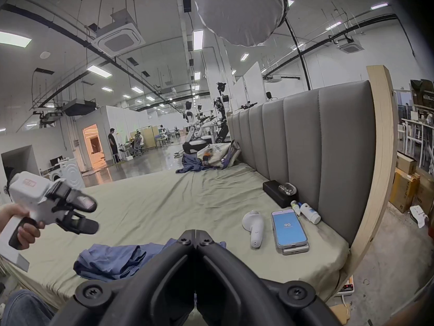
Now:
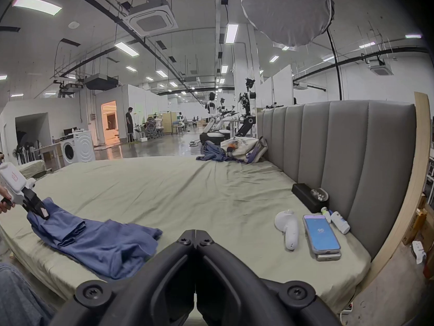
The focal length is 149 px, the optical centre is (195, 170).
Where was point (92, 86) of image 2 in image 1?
[71, 113]
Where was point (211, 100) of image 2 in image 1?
[188, 109]
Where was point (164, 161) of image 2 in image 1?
[146, 179]
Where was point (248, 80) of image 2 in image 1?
[219, 84]
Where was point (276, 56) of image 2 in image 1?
[246, 54]
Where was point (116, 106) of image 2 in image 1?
[97, 128]
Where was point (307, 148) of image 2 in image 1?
[271, 146]
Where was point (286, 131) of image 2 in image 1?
[252, 132]
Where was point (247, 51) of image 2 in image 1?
[216, 54]
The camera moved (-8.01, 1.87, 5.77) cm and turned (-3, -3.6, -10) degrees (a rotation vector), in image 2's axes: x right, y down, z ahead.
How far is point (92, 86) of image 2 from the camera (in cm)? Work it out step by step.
Match in image 1: (71, 113)
Lens distortion: too large to triangulate
Depth ≈ 535.9 cm
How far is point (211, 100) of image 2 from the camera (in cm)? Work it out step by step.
Match in image 1: (188, 109)
Lens distortion: too large to triangulate
Depth ≈ 402.2 cm
